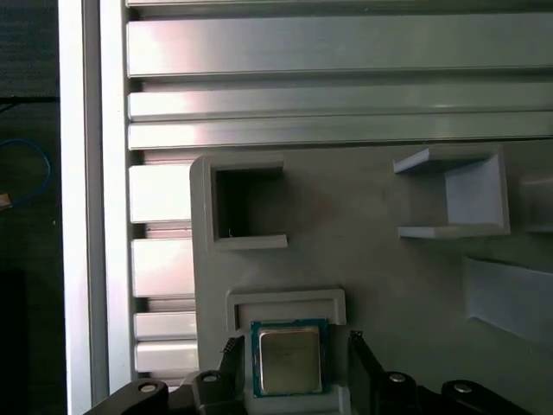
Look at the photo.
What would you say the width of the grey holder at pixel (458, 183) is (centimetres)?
4.7 centimetres
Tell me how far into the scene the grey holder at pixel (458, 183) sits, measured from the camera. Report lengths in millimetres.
170 millimetres
